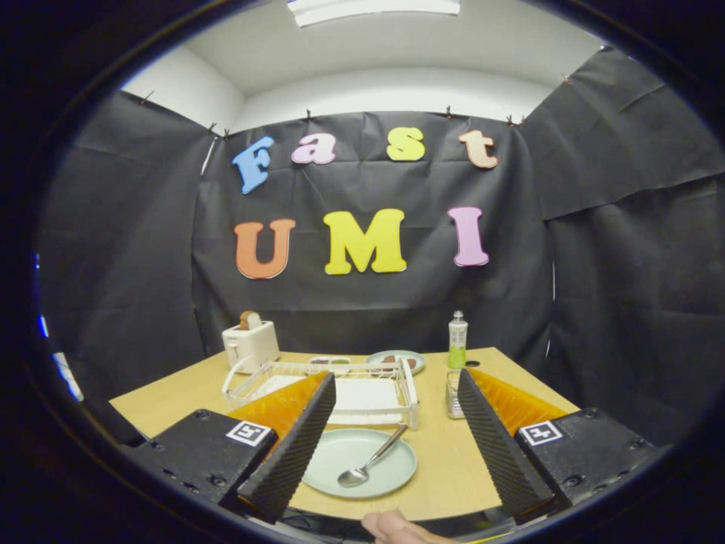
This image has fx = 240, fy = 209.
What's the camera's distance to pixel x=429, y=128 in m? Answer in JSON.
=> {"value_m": 1.052}
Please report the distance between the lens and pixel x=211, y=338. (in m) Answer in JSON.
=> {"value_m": 1.056}
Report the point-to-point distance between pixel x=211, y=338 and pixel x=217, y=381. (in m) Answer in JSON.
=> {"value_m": 0.573}
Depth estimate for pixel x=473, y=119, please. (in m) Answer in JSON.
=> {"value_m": 1.023}
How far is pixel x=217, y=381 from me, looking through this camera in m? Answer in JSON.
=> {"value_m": 0.593}
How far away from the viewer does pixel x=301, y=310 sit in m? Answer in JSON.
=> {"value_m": 1.040}
